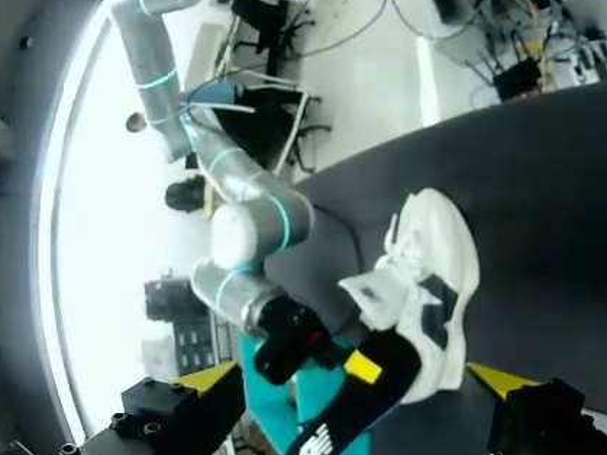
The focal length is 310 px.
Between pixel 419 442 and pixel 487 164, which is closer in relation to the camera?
pixel 487 164

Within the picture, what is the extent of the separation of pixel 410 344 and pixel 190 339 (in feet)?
9.090

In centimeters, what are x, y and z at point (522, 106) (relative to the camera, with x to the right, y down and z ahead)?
(25.7, -15.8, 28.3)

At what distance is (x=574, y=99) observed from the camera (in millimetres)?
217

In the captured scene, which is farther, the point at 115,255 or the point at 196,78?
the point at 196,78

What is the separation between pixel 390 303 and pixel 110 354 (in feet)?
11.218

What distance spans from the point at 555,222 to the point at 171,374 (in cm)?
315.6

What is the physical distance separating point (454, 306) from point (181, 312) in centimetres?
273.2

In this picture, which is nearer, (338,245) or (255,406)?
(338,245)

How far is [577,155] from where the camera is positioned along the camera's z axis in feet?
0.727

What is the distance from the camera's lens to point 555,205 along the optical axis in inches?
9.76

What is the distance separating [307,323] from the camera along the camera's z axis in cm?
37.2

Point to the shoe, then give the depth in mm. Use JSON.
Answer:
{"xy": [429, 277], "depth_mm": 346}

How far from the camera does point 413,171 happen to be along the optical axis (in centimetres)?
46.0

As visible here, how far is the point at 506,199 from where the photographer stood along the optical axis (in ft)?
1.011

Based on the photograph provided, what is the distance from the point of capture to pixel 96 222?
8.853 ft

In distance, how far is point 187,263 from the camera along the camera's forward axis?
3074mm

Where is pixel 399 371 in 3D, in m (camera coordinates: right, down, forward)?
(0.109, 0.171, 0.321)
